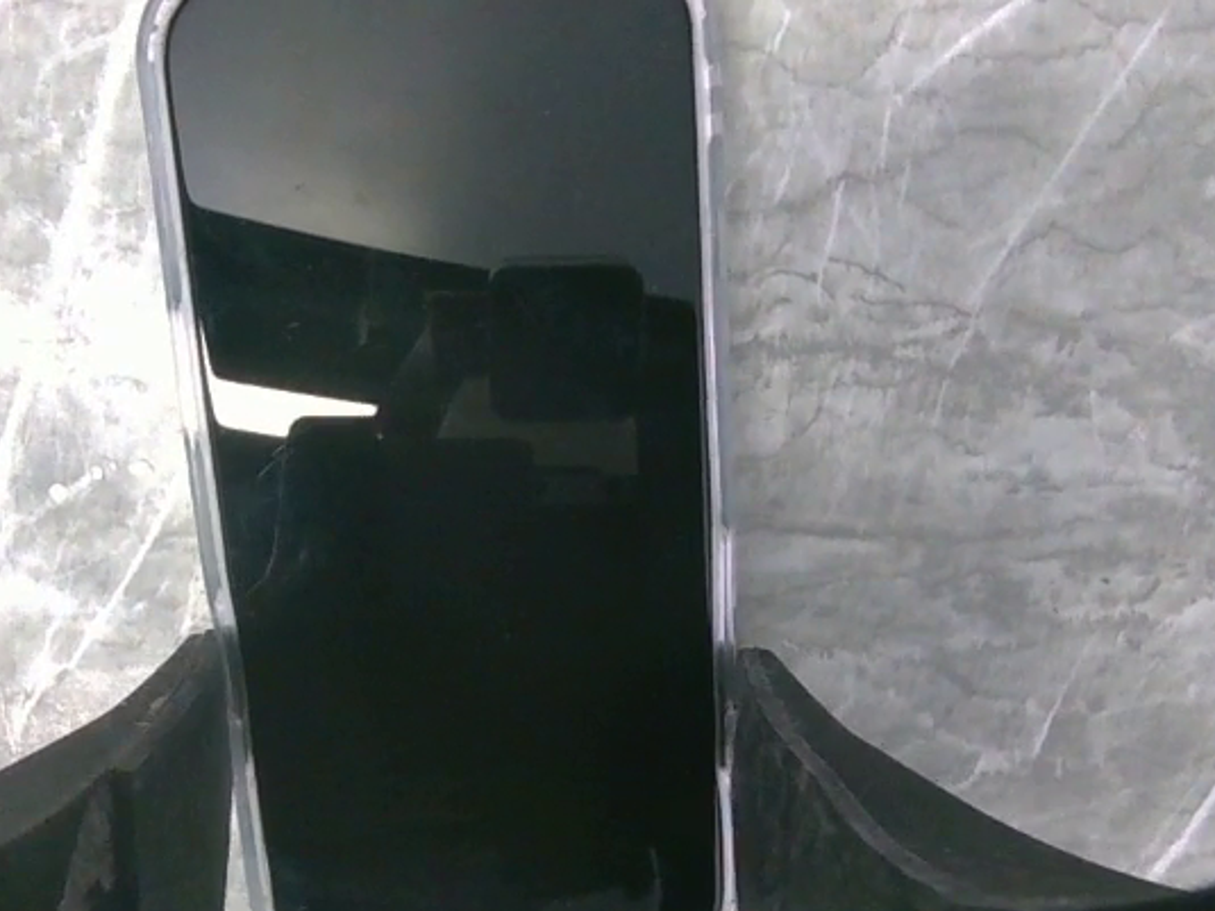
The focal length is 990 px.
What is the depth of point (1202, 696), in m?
0.155
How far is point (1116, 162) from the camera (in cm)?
13.7
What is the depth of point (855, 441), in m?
0.146
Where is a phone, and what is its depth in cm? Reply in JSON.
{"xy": [428, 157], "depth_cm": 13.1}
